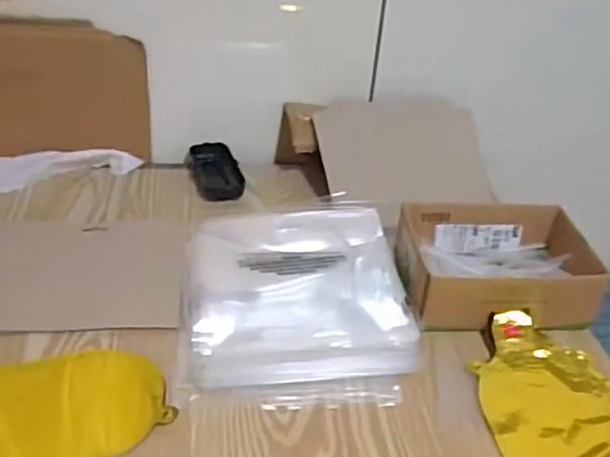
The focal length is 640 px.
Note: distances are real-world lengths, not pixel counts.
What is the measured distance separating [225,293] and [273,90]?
0.324 metres

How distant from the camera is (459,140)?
0.894 meters

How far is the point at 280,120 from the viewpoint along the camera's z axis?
86.8cm

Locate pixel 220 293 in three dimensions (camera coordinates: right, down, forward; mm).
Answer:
(-85, 65, 646)

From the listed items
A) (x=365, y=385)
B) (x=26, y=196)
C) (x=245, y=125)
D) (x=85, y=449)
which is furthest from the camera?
(x=245, y=125)

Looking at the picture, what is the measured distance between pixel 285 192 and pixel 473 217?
239mm

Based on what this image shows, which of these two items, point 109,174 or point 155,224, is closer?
point 155,224

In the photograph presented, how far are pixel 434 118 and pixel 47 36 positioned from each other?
0.509 metres

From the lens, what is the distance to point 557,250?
2.322 feet

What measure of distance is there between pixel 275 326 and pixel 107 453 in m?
0.183

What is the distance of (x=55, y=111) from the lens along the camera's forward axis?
821 mm

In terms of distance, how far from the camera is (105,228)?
0.741 meters

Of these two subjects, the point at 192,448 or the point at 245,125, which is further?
the point at 245,125

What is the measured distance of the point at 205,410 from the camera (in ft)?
1.741

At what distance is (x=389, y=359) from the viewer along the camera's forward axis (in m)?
0.583

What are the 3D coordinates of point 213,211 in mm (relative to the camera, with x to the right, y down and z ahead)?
(-109, -21, 767)

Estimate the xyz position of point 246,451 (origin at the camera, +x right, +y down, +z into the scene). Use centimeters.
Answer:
(-4.5, 17.5, 50.6)

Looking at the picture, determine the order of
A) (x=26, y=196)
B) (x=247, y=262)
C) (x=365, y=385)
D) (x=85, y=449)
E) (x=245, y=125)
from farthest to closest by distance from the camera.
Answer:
1. (x=245, y=125)
2. (x=26, y=196)
3. (x=247, y=262)
4. (x=365, y=385)
5. (x=85, y=449)

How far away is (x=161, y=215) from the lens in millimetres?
762

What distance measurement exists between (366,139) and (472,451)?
1.594 ft

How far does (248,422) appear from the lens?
52.6 cm

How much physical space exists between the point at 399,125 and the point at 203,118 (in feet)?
0.891

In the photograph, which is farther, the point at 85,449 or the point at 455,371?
the point at 455,371
